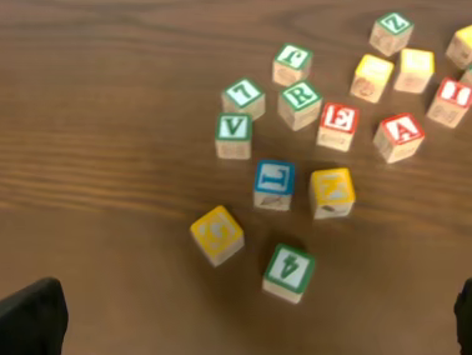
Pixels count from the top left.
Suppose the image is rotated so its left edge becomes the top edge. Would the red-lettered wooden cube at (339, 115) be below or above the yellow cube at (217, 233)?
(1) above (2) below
2
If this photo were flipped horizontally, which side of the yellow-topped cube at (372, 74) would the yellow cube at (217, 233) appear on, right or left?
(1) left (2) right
2
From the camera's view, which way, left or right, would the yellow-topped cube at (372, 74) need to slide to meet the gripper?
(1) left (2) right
1
